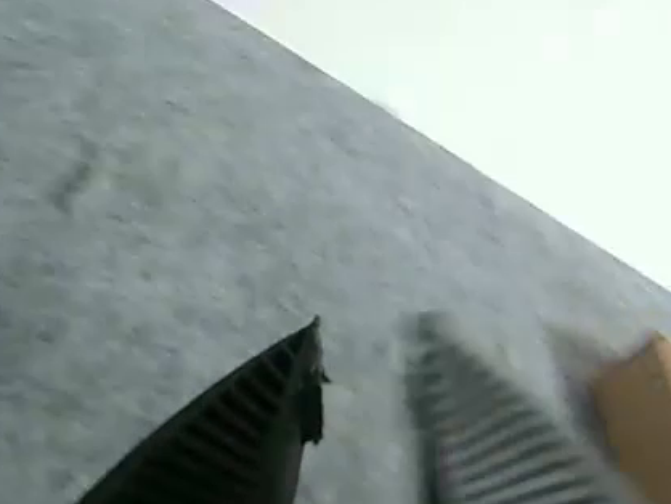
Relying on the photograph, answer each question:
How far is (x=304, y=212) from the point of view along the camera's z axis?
37.0 centimetres

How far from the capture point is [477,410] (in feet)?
0.345

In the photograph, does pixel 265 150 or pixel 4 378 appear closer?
pixel 4 378

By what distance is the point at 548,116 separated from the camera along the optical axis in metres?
0.472

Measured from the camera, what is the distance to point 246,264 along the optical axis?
322mm

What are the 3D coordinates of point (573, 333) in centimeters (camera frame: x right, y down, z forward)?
(14.3, 4.9, 43.0)

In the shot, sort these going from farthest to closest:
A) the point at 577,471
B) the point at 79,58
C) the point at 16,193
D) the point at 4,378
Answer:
the point at 79,58 → the point at 16,193 → the point at 4,378 → the point at 577,471

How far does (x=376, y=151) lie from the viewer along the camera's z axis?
0.447 metres

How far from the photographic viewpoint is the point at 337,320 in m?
0.329

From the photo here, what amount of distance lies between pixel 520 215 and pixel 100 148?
0.947 feet

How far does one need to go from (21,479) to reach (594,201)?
1.349ft

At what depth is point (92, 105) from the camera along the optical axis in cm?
33.8

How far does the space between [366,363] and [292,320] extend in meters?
0.038

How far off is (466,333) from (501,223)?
122 mm

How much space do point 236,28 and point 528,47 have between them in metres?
0.183

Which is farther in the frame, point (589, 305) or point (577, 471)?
point (589, 305)

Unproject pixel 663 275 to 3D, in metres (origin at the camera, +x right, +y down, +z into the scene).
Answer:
(0.245, 0.017, 0.533)

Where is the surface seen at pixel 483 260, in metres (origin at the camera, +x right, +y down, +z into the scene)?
(0.089, 0.005, 0.430)

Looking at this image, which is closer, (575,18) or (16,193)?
(16,193)

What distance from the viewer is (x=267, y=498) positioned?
9.8 centimetres

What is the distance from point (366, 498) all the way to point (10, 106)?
217 millimetres

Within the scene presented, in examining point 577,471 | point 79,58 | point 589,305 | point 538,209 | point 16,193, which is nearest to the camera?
point 577,471

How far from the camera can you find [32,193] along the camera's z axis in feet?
0.940
